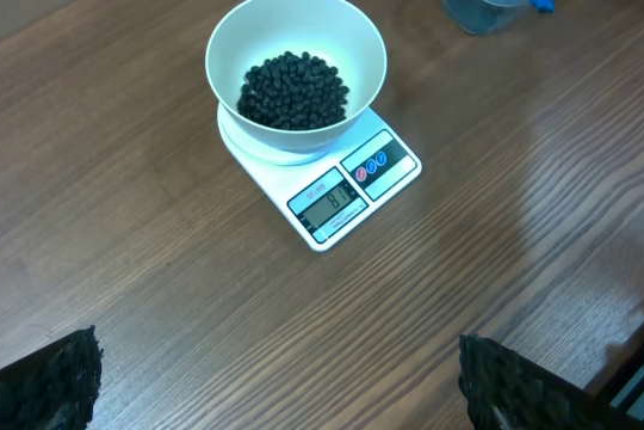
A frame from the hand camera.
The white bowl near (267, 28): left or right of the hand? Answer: Left.
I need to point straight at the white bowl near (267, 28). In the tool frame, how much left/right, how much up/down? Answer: 2.1 cm to the left and 7.1 cm up.
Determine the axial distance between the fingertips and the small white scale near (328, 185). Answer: 30.0 cm.
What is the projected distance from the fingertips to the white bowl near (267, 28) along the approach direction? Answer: 37.4 cm.
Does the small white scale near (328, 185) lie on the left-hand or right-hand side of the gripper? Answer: Right.
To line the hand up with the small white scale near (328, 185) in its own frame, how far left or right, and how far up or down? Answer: 4.1 cm to the right and 7.5 cm down.
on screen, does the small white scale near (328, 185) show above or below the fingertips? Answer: Above.
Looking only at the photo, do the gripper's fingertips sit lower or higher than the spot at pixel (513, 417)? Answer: Higher.
